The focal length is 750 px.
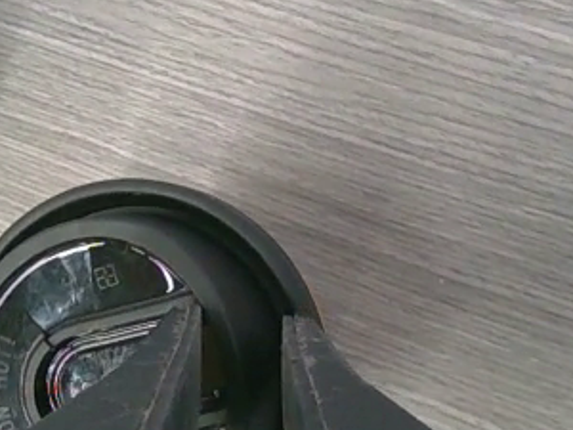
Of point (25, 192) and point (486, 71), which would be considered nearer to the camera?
point (486, 71)

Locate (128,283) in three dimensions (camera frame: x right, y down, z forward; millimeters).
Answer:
(-31, 14, 146)

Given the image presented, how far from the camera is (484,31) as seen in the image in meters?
0.238

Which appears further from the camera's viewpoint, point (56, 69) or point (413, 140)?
point (56, 69)

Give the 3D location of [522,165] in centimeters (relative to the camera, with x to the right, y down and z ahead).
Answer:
(7.2, -1.5, 23.4)

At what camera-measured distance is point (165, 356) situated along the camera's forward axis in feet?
0.375

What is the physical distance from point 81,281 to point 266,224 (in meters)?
0.113

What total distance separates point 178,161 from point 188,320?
13.1 cm

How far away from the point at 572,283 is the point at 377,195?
6.5 cm

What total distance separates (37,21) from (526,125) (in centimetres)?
17.7

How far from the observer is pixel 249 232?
0.508ft

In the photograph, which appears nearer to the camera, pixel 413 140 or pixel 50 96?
pixel 413 140

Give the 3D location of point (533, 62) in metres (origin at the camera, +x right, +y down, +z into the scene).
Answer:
(0.075, -0.047, 0.234)

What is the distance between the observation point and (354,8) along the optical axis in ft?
0.813

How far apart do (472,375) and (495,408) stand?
0.012 m

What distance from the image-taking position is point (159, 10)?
10.40 inches

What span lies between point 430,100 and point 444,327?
7.2 centimetres

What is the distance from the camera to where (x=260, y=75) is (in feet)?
0.835

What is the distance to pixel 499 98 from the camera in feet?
0.774

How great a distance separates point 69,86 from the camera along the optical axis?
0.272 meters

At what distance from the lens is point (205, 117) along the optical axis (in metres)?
0.259
